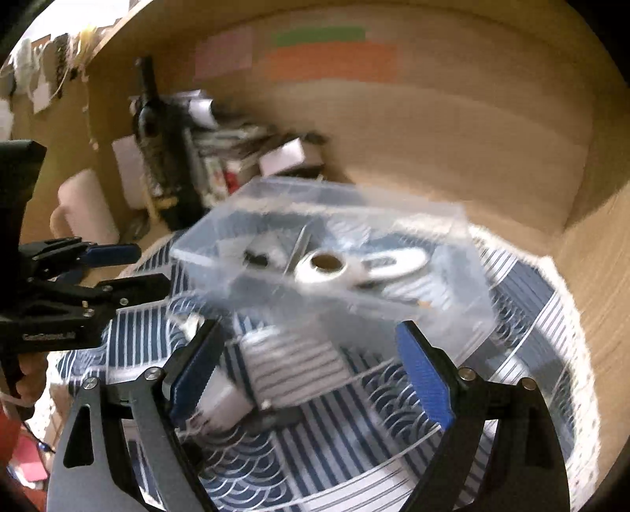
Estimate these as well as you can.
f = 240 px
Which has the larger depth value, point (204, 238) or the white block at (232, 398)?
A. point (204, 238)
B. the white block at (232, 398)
A
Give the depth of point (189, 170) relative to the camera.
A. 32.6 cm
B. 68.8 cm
A
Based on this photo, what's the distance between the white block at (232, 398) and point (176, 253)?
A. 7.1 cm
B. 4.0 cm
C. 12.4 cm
C
